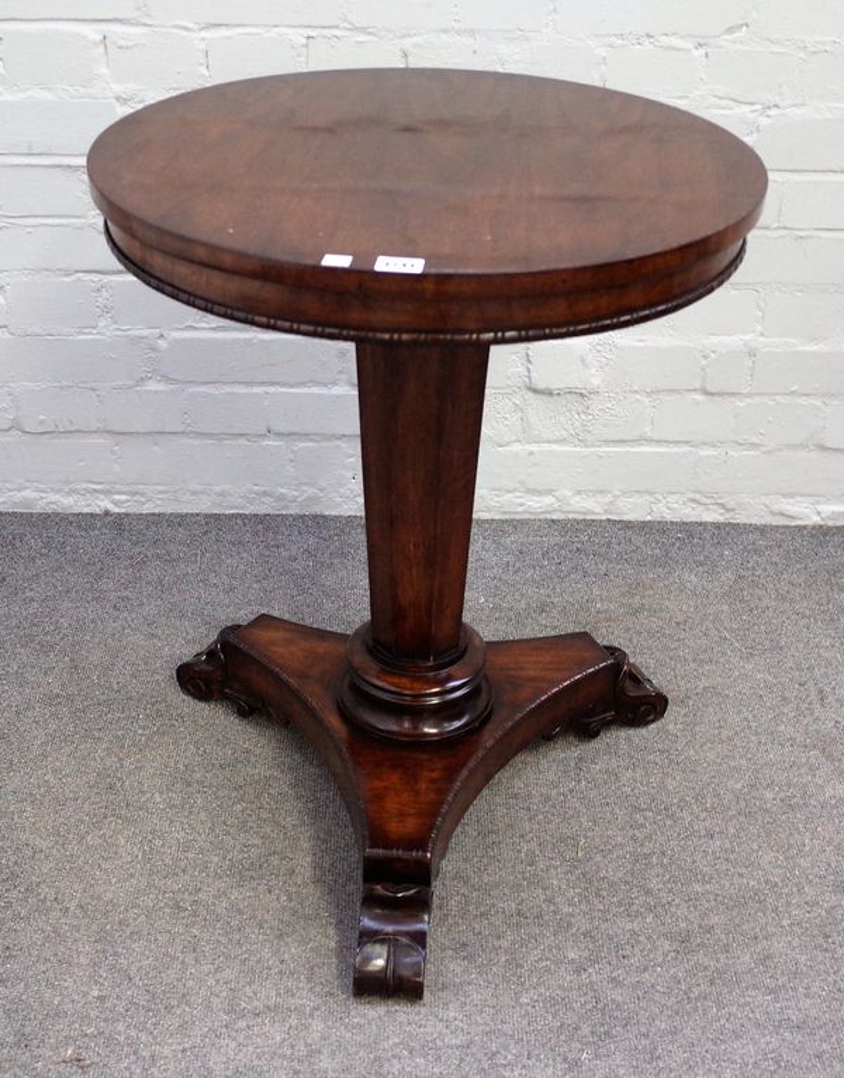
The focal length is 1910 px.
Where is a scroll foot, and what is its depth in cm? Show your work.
Pixel: (393, 940)
Endpoints: (386, 994), (398, 884)
Apparent size = √((398 − 386)² + (994 − 884)²) = 111 px
Physical size ≈ 10.2 cm
Depth = focal length × physical size / apparent size = 1910 × 10.2 / 111 = 175.5 cm
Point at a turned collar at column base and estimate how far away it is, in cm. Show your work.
Pixel: (415, 691)
Endpoints: (338, 690), (491, 693)
Apparent size = √((491 − 338)² + (693 − 690)²) = 153 px
Physical size ≈ 15.6 cm
Depth = focal length × physical size / apparent size = 1910 × 15.6 / 153 = 194.7 cm
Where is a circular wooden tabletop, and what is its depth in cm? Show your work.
Pixel: (426, 204)
Endpoints: (94, 193), (758, 210)
Apparent size = √((758 − 94)² + (210 − 193)²) = 664 px
Physical size ≈ 54.5 cm
Depth = focal length × physical size / apparent size = 1910 × 54.5 / 664 = 156.8 cm
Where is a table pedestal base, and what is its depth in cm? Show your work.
Pixel: (414, 771)
Endpoints: (186, 691), (663, 712)
Apparent size = √((663 − 186)² + (712 − 691)²) = 477 px
Physical size ≈ 49.1 cm
Depth = focal length × physical size / apparent size = 1910 × 49.1 / 477 = 196.6 cm
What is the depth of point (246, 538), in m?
2.45
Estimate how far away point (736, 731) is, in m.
2.10
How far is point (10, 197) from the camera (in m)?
2.26
